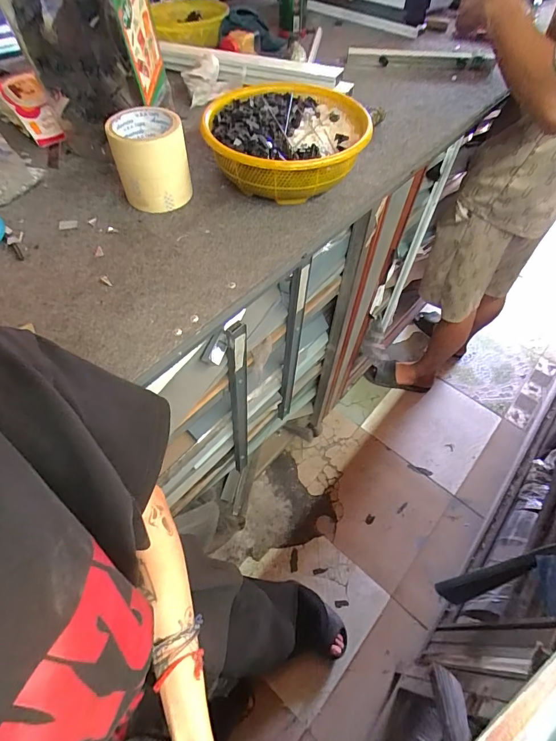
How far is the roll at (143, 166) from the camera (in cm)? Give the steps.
Edges: (137, 107), (164, 213)
Physical size ≈ 14.7 cm
Size in pixels = √((164 - 137)² + (213 - 107)²) = 109 px
Focal length ≈ 390 px
Distance = focal length · physical size / size in pixels = 390 · 14.7 / 109 = 52.6 cm
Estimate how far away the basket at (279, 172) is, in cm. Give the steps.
Edges: (199, 130), (373, 130)
Physical size ≈ 25.0 cm
Size in pixels = 373 - 199 = 174 px
Distance = focal length · physical size / size in pixels = 390 · 25.0 / 174 = 56.0 cm
